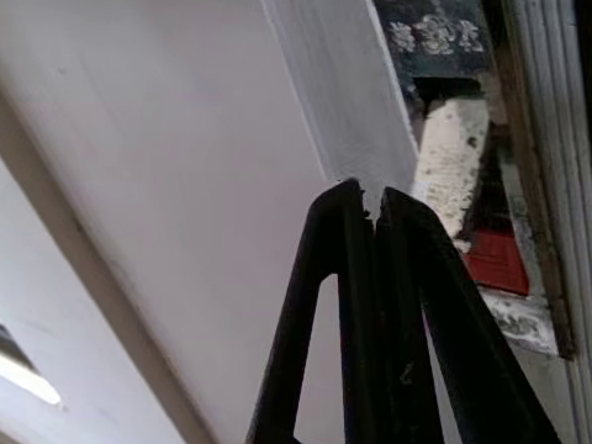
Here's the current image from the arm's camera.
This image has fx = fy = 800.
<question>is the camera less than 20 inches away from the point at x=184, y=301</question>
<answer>no</answer>
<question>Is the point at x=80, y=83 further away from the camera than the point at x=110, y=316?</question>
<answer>no</answer>
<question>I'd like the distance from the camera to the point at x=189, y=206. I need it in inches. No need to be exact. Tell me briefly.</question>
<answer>That's 30 inches.</answer>
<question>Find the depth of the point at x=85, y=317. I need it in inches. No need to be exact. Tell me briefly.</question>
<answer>About 42 inches from the camera.</answer>
